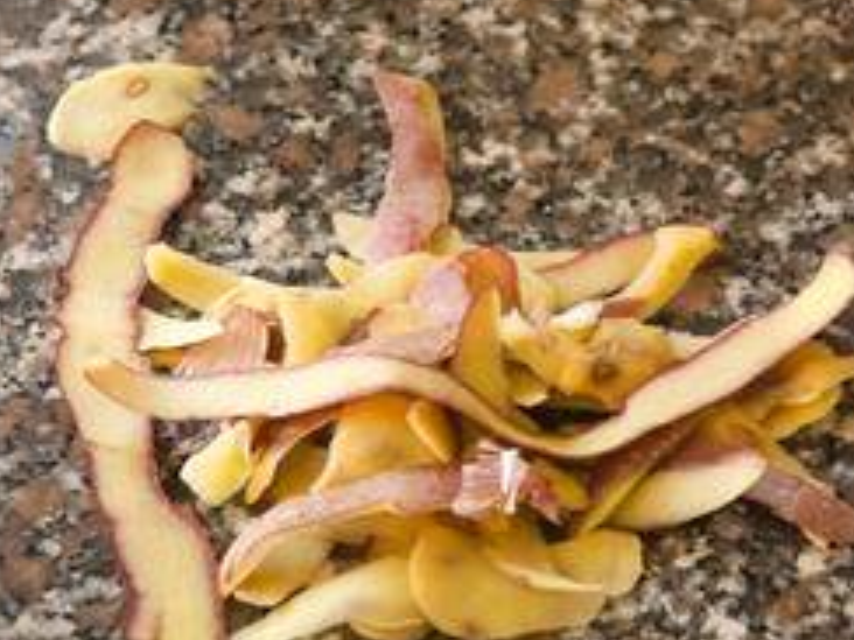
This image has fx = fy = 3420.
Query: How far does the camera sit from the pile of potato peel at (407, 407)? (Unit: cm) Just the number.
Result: 86.4
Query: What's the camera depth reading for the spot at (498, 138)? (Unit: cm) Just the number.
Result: 96.6
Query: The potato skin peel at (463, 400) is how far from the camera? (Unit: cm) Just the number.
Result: 85.9
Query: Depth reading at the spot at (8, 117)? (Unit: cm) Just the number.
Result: 96.5
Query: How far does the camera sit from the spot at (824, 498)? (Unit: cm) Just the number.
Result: 87.0
